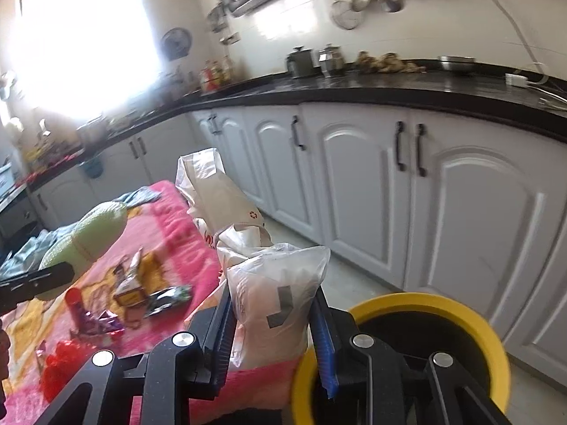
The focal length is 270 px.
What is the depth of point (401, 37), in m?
0.844
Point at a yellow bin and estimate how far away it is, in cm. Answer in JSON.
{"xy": [420, 325], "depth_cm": 33.9}
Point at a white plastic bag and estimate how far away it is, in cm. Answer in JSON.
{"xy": [217, 202], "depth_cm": 18.0}
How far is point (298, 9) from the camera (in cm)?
117.5
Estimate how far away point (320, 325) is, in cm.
9.1
